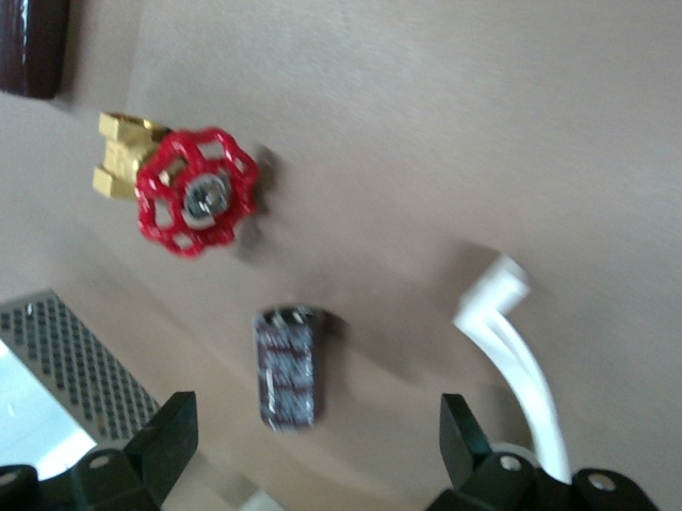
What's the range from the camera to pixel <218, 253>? Depth: 0.196 metres.
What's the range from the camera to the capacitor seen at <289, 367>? Depth: 0.169 metres.
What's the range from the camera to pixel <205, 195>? Depth: 0.154 metres.
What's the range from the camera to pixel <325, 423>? Depth: 0.199 metres.
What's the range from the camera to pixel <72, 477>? Depth: 0.099 metres.
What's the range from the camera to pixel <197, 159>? Depth: 0.144 metres.
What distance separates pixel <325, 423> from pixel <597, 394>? roughly 0.117 metres
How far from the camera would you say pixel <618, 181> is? It's about 0.138 metres away.
